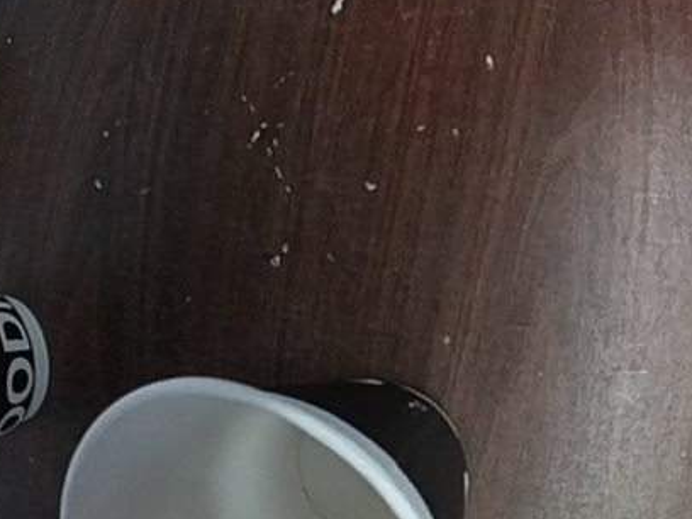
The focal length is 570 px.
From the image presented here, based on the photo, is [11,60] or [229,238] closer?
[229,238]

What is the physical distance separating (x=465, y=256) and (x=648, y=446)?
0.098 metres

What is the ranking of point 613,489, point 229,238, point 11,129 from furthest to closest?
point 11,129
point 229,238
point 613,489

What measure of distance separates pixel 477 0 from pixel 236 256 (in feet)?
0.441

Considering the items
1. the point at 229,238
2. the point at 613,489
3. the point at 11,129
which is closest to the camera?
the point at 613,489

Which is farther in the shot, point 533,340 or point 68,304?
point 68,304

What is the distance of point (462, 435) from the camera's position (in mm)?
194

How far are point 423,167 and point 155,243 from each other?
0.110m

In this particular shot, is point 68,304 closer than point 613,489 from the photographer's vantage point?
No

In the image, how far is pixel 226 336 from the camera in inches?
8.45

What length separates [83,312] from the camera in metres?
0.230

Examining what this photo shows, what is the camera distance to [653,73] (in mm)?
185

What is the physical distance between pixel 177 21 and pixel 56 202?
0.312ft

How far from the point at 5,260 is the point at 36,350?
0.164ft

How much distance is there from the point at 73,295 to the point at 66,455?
7.2 cm

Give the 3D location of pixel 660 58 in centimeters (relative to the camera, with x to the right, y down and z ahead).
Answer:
(11.7, -7.9, 18.5)

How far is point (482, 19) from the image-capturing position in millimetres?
200

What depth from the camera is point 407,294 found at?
0.201 meters

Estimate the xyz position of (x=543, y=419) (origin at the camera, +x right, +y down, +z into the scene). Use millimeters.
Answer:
(69, 57, 188)

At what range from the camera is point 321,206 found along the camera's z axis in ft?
0.686

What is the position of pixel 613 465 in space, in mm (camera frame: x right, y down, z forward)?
(95, 75, 181)

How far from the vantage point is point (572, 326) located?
0.614ft

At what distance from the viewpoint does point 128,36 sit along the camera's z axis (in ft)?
0.768
